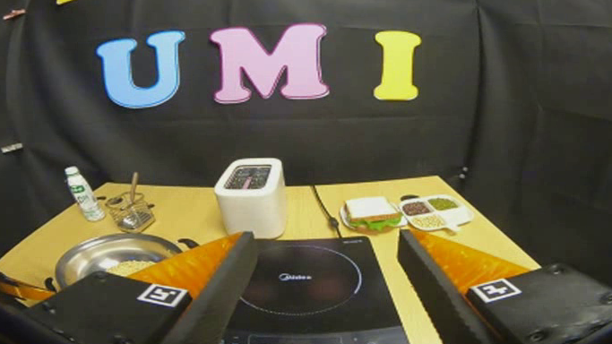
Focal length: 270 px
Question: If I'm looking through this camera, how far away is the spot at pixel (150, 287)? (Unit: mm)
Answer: 75 millimetres

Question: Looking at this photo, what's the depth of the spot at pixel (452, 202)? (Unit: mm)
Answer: 624 millimetres

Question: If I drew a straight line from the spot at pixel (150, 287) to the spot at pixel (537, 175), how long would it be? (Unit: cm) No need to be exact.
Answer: 103 centimetres

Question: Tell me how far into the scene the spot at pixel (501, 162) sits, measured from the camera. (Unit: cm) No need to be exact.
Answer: 80 centimetres

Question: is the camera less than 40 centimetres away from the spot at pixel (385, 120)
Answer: no

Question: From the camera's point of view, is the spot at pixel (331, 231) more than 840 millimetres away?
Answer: no

